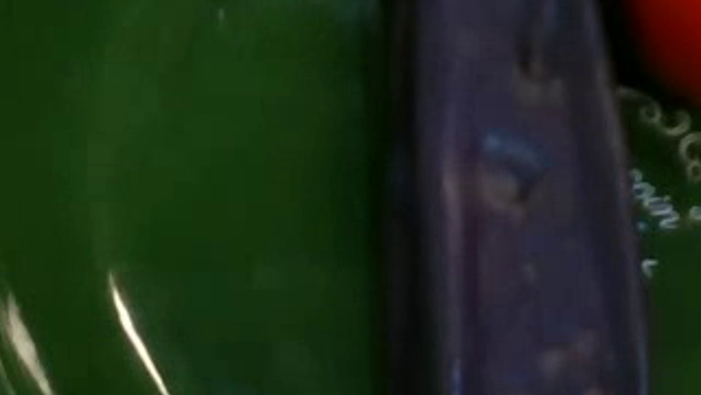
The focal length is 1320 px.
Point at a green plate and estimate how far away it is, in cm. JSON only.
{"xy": [156, 141], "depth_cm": 25.1}
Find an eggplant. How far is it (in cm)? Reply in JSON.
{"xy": [515, 336], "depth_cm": 20.7}
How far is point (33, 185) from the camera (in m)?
0.23
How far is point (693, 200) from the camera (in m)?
0.26
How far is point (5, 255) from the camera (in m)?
0.22
